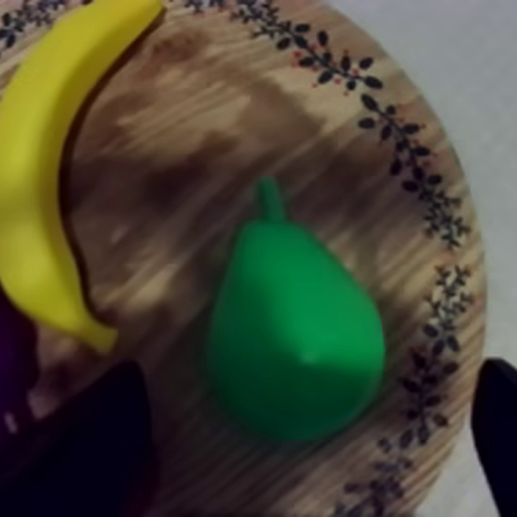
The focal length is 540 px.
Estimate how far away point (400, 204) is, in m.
0.22
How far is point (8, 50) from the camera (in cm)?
19.4
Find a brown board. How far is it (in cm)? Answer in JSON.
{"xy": [200, 125], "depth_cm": 21.5}
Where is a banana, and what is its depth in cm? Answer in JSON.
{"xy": [39, 167], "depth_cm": 17.4}
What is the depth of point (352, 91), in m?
0.22
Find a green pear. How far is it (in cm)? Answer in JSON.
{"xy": [294, 337], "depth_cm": 16.2}
